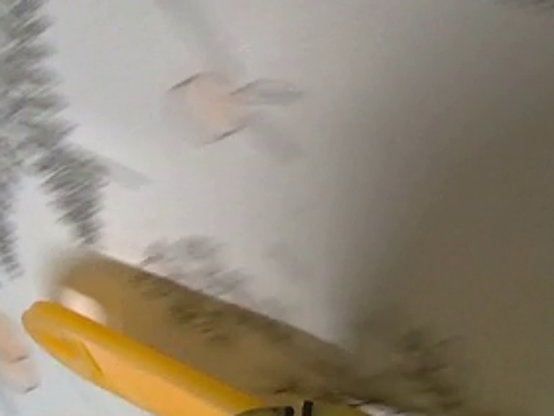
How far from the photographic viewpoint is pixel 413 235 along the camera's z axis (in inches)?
3.35

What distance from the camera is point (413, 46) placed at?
0.07 metres

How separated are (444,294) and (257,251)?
2.3cm

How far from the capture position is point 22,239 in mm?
115

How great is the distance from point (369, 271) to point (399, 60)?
2.7cm

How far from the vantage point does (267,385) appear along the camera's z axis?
0.358ft

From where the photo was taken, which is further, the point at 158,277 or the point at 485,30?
the point at 158,277

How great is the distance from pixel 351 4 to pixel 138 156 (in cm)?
3.6

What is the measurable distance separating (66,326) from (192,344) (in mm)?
19

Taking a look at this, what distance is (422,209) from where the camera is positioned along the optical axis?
3.26 inches

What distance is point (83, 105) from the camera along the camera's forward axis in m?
0.10

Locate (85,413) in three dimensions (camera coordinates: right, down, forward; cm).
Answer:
(-3.2, 3.5, 13.3)

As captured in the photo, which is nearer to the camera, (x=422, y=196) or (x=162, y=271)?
(x=422, y=196)

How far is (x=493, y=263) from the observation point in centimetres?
8.3

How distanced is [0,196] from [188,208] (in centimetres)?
3.3

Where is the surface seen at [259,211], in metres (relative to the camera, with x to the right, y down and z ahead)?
(-0.002, 0.000, 0.093)

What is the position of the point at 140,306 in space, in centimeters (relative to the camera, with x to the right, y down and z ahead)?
(-1.9, 1.4, 11.2)

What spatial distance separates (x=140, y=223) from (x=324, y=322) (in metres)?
0.03

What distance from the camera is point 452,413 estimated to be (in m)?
0.10

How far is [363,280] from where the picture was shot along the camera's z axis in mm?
92

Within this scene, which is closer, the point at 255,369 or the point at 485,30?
the point at 485,30
